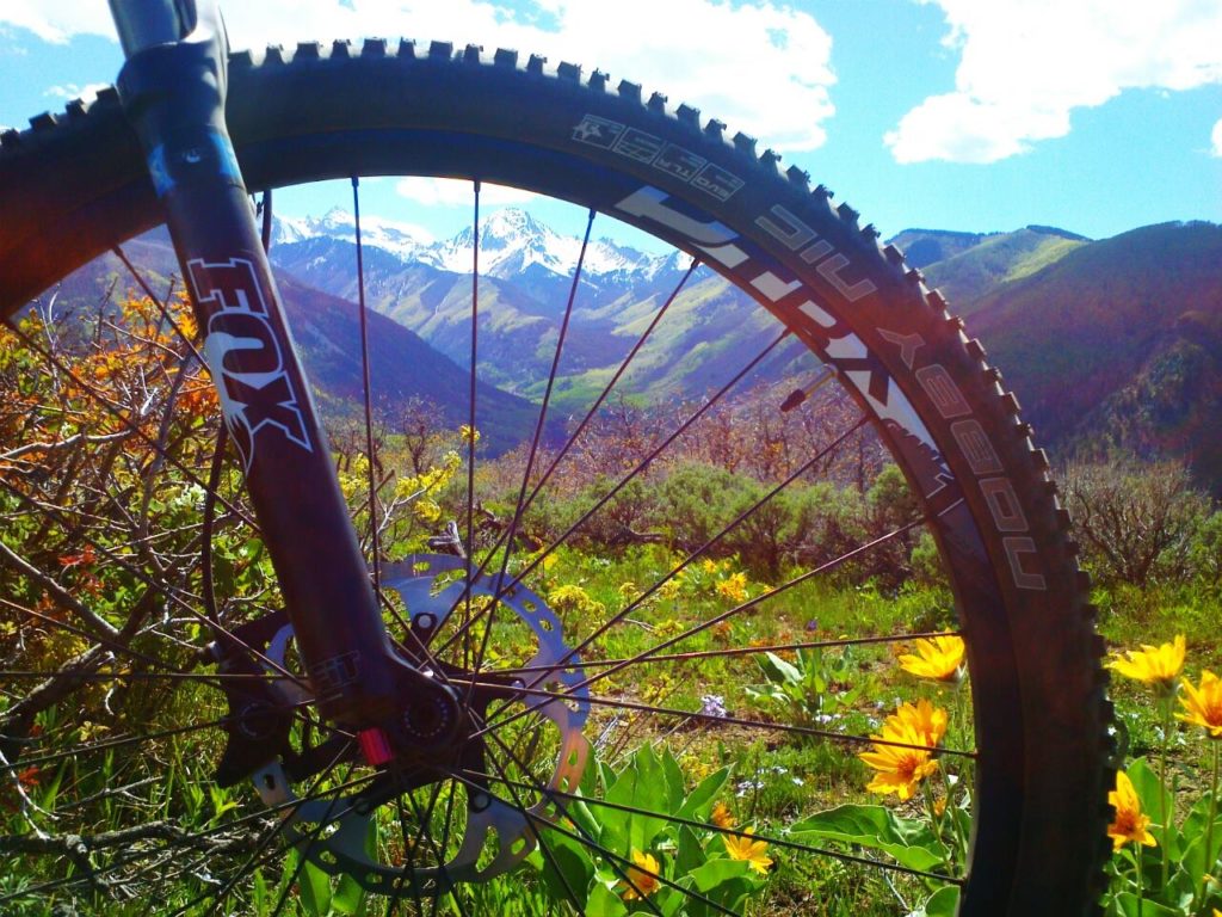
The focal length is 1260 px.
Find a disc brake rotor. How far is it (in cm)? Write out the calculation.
Location: (486, 808)
Edges: (356, 879), (542, 601)
Span in pixels = sqrt((542 - 356)**2 + (879 - 601)**2) = 334 px
True span ~ 18.7 cm
Depth = focal length * true span / span in pixels = 1260 * 18.7 / 334 = 70.5 cm
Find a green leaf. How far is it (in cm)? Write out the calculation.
Location: (875, 834)
Edges: (794, 824), (945, 849)
Span in pixels = sqrt((945 - 794)**2 + (849 - 824)**2) = 153 px
True span ~ 9.4 cm
Depth = focal length * true span / span in pixels = 1260 * 9.4 / 153 = 77.4 cm
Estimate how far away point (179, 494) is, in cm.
108.4
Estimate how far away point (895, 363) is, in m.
0.64
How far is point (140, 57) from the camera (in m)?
0.60
